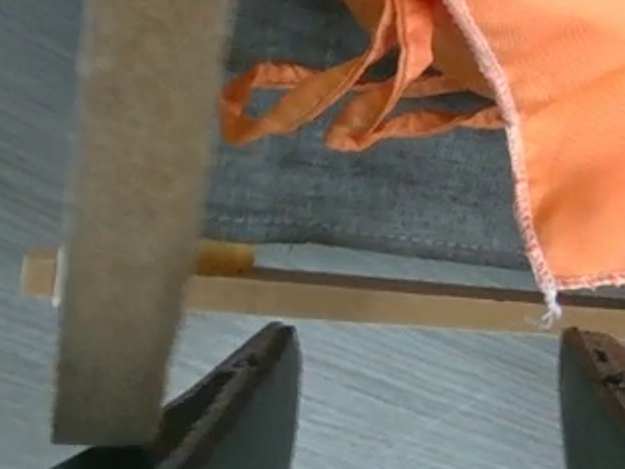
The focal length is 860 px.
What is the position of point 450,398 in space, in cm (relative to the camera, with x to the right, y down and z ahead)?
(5.7, 6.6, 34.6)

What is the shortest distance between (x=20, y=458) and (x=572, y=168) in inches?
8.89

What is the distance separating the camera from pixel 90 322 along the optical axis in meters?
0.089

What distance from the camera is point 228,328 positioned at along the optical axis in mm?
326

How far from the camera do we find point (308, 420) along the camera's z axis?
33.4 centimetres

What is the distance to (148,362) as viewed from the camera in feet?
0.301

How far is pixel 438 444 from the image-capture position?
346 millimetres

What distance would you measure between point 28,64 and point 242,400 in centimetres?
22.8

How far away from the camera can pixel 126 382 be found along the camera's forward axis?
9.2cm

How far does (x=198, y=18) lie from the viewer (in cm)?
8.0

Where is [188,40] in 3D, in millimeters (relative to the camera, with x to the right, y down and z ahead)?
(-11, -17, 80)

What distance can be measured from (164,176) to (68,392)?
0.025 m

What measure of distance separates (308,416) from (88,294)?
0.256m

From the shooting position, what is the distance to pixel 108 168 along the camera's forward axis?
83mm

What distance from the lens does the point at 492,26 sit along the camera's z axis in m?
0.155

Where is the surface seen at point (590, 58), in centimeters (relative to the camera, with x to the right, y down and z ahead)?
(5.3, -3.4, 15.9)
